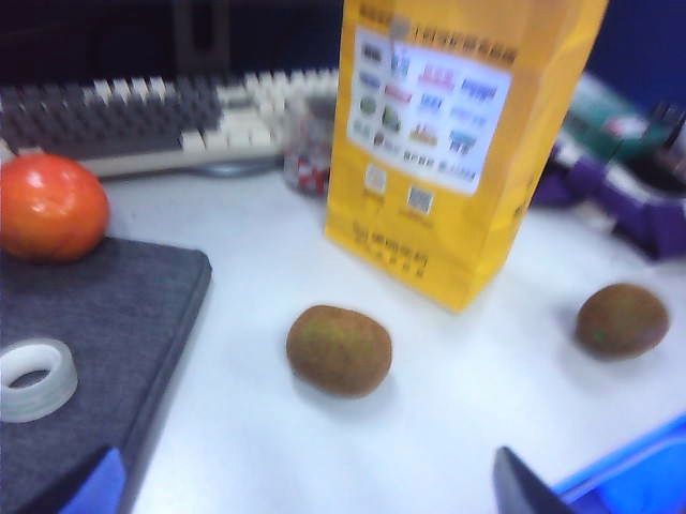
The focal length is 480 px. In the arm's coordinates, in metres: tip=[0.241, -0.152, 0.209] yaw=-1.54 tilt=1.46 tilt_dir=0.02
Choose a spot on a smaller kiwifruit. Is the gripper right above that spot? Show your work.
Smaller kiwifruit: pixel (340, 349)
Where the gripper would land: below the image
Gap right in the image ~ 0.011 m
Gap up in the image ~ 0.156 m
Image right, in the arm's axes = (cos(yaw), sin(yaw)) = (cos(-1.54), sin(-1.54)) = (0.031, -1.000)
Image up, in the arm's axes = (-sin(yaw), cos(yaw)) = (1.000, 0.031)
Move = gap right * image right + gap up * image up = 0.011 * (0.031, -1.000) + 0.156 * (1.000, 0.031) = (0.156, -0.006) m
New position = tip + move = (0.241, -0.152) + (0.156, -0.006) = (0.397, -0.158) m
Distance to move = sqrt(0.156**2 + (-0.006)**2) = 0.156 m
Lined up (within 0.02 m)? 0.156 >= 0.02, so no
